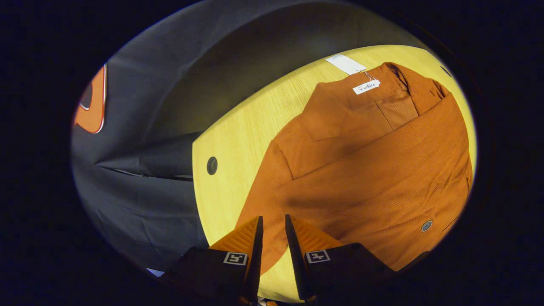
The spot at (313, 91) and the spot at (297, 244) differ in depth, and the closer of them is the spot at (297, 244).
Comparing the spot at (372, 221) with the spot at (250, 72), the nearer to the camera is the spot at (372, 221).
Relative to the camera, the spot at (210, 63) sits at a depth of 16.0 centimeters.
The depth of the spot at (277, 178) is 22.8 centimeters.
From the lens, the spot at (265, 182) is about 24.2 centimeters away.
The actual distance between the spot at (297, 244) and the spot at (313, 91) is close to 27.4 centimeters.
